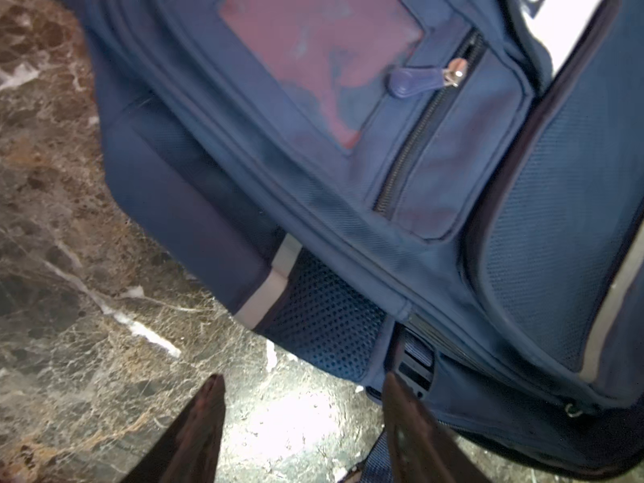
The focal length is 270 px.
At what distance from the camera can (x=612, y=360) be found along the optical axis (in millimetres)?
172

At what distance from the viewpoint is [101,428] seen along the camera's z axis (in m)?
0.139

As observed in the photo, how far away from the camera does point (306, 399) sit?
0.177m

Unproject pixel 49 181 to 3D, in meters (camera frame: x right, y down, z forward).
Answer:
(-0.147, -0.030, 0.134)

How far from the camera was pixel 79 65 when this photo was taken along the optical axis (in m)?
0.140

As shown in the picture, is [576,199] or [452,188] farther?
[576,199]

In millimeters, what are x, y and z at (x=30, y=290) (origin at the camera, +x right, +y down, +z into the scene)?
(-152, 24, 131)

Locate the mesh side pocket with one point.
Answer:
[324,318]

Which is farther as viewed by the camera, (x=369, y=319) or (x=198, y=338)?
(x=198, y=338)

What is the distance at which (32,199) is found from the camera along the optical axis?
13.1 centimetres

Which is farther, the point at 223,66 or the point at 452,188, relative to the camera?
the point at 452,188

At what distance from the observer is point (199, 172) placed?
4.68 inches

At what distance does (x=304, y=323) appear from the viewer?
0.411ft

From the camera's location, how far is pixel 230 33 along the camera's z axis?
105 mm

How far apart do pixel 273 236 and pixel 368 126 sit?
6.7 centimetres

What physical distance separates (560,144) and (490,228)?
7.1 centimetres

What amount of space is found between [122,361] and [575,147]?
0.920ft

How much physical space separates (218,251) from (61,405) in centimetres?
11.9
